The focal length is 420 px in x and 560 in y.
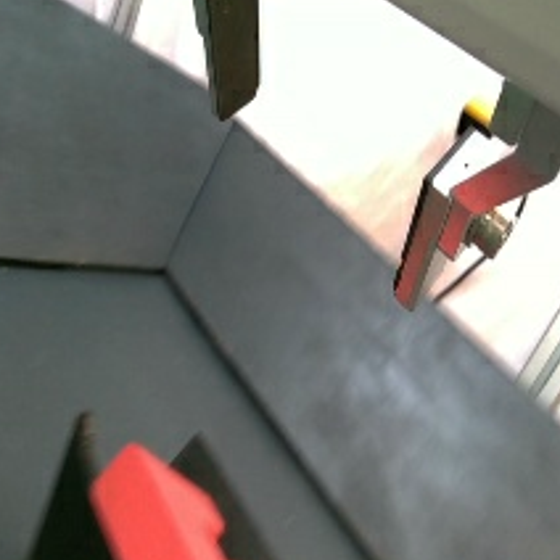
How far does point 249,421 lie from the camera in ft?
1.325

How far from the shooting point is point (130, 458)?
0.187 meters

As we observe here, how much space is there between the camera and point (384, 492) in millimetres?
372

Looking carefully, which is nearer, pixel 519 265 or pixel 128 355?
pixel 128 355

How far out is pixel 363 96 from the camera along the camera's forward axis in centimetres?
60.8

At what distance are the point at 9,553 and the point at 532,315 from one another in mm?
522

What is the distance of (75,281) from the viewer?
406 mm

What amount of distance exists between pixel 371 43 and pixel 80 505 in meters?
0.582

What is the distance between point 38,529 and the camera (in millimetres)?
218

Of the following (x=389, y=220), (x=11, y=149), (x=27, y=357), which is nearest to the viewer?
(x=27, y=357)

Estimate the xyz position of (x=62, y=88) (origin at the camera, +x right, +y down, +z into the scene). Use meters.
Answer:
(-0.217, -0.143, 0.408)

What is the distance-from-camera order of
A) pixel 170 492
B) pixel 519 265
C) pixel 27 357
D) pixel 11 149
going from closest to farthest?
pixel 170 492 < pixel 27 357 < pixel 11 149 < pixel 519 265

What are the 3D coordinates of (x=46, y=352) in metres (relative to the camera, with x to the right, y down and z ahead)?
(-0.181, 0.042, 0.323)

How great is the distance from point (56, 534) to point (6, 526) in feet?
0.134

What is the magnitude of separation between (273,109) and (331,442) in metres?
0.448

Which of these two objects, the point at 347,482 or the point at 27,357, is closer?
the point at 27,357

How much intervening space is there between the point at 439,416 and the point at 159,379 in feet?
0.873

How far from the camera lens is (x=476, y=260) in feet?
1.703

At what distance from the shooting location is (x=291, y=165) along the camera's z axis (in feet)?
2.168

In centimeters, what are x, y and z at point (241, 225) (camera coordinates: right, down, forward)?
(-4.8, -5.2, 52.5)

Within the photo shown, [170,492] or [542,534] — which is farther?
[542,534]

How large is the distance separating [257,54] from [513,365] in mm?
467

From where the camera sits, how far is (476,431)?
39.1 centimetres
